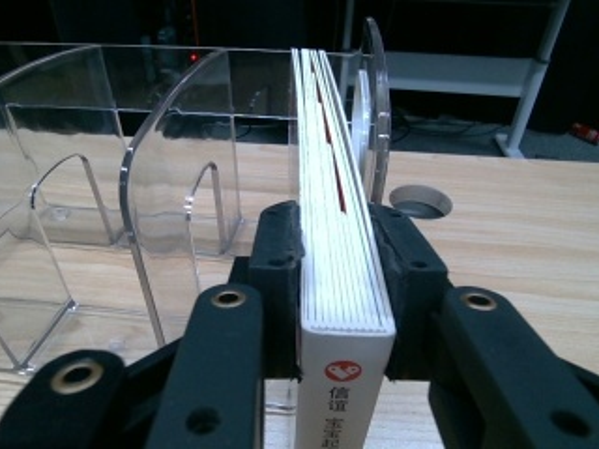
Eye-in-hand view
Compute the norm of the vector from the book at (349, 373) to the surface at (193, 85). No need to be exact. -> 15 centimetres
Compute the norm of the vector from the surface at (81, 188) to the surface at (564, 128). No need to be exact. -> 219 centimetres
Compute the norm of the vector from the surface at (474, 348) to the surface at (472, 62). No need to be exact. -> 178 centimetres
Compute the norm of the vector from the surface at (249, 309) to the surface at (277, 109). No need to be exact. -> 20 centimetres
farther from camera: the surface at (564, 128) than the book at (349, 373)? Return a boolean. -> true
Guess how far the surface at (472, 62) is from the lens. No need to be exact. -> 158 centimetres
